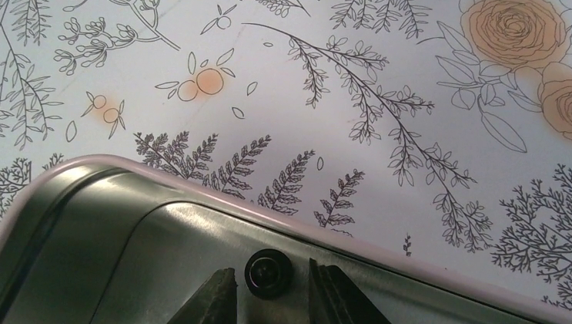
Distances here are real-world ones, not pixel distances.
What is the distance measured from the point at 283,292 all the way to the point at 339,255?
0.02 meters

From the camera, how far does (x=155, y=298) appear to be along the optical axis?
111mm

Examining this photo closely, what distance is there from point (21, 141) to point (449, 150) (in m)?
0.17

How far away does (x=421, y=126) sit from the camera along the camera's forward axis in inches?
5.12

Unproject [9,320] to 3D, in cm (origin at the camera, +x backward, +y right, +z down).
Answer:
(-7.5, -6.6, 3.8)

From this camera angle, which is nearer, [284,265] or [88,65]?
[284,265]

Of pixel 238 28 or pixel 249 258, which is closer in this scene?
pixel 249 258

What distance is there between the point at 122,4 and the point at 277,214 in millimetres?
124

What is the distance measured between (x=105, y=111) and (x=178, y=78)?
0.109 ft

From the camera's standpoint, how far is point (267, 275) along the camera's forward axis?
108mm

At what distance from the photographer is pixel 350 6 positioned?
0.488 feet

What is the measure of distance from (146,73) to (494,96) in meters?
0.14

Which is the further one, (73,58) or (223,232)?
(73,58)

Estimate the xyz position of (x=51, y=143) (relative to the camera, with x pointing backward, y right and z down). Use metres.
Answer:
(-0.132, -0.097, -0.007)

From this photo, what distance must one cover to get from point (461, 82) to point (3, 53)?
0.20m

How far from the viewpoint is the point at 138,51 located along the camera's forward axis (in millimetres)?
145

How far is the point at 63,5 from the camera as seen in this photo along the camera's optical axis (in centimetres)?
15.4

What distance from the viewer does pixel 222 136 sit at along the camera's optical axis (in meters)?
0.13

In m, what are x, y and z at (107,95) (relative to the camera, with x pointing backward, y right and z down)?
(-0.138, -0.076, -0.028)

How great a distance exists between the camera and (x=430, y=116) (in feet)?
0.43

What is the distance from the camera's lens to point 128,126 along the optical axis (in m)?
0.13
